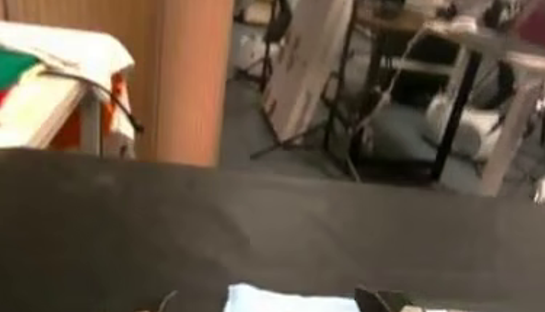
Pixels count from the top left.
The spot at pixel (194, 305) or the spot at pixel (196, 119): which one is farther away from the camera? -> Given the spot at pixel (194, 305) and the spot at pixel (196, 119), the farther one from the lens is the spot at pixel (196, 119).
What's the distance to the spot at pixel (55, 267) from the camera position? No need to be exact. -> The depth of the spot at pixel (55, 267) is 0.3m.
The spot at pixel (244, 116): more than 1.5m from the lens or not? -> Yep
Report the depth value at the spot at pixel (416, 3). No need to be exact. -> Relative to the camera, the spot at pixel (416, 3) sits at a depth of 3.2m.
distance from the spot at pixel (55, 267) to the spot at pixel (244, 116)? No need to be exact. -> As the crow flies, the spot at pixel (55, 267) to the spot at pixel (244, 116) is 2.7m.
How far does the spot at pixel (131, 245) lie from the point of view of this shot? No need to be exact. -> The spot at pixel (131, 245) is at a depth of 0.4m.
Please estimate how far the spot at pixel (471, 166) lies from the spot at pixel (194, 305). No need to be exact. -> The spot at pixel (471, 166) and the spot at pixel (194, 305) sit about 2.7m from each other.
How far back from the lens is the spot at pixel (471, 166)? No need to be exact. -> In camera coordinates, the spot at pixel (471, 166) has a depth of 2.8m.
